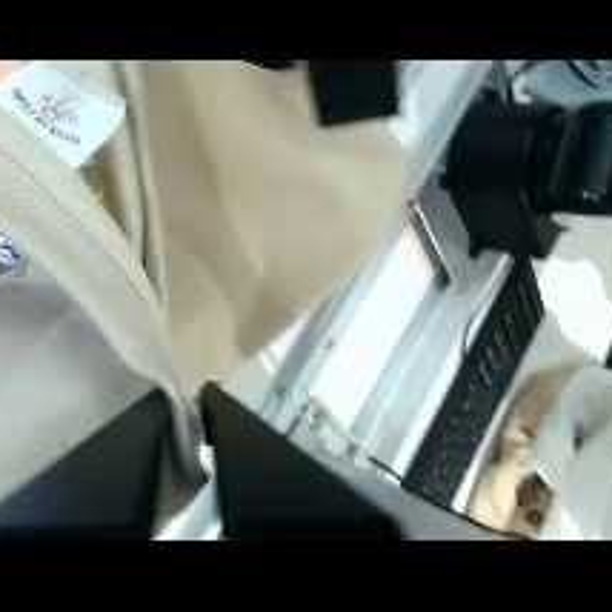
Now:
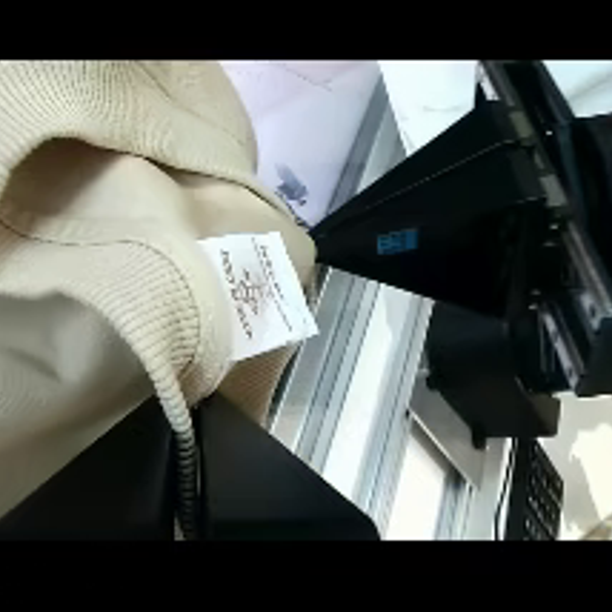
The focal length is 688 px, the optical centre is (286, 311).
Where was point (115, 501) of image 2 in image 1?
on the gripper
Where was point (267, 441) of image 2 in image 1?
on the gripper
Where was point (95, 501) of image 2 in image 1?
on the gripper
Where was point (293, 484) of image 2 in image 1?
on the gripper
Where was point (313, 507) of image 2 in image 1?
on the gripper
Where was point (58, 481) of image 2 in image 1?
on the gripper
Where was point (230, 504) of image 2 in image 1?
on the gripper
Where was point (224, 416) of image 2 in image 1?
on the gripper
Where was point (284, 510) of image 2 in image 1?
on the gripper
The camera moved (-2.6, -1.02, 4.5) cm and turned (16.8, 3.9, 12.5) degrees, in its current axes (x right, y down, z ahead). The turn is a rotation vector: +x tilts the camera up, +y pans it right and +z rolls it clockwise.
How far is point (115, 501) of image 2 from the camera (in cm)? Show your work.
In image 1: it moves with the camera, so can't triangulate
Depth ≈ 10.2 cm
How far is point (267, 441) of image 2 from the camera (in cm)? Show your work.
In image 1: it moves with the camera, so can't triangulate
Depth ≈ 12.4 cm
